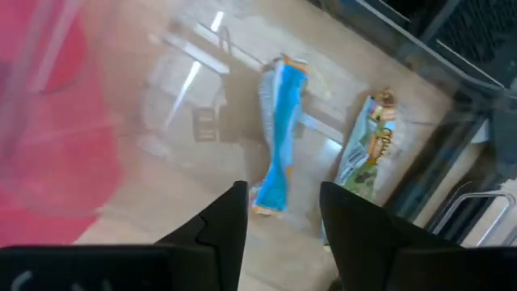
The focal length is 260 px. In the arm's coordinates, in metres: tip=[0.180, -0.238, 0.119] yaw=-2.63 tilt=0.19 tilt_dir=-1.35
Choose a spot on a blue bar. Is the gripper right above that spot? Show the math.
Blue bar: at (278, 139)
Spot straight below the gripper: (264, 143)
Gap right in the image ~ 0.010 m
Gap up in the image ~ 0.006 m
Image right, in the arm's axes = (cos(yaw), sin(yaw)) = (cos(-2.63), sin(-2.63)) = (-0.872, -0.490)
Image up, in the arm's axes = (-sin(yaw), cos(yaw)) = (0.490, -0.872)
Move = gap right * image right + gap up * image up = 0.010 * (-0.872, -0.490) + 0.006 * (0.490, -0.872) = (-0.006, -0.010) m
New position = tip + move = (0.180, -0.238) + (-0.006, -0.010) = (0.174, -0.248) m
Length of the move = sqrt((-0.006)**2 + (-0.010)**2) = 0.012 m
Lined up (within 0.02 m)? 0.012 < 0.02, so yes
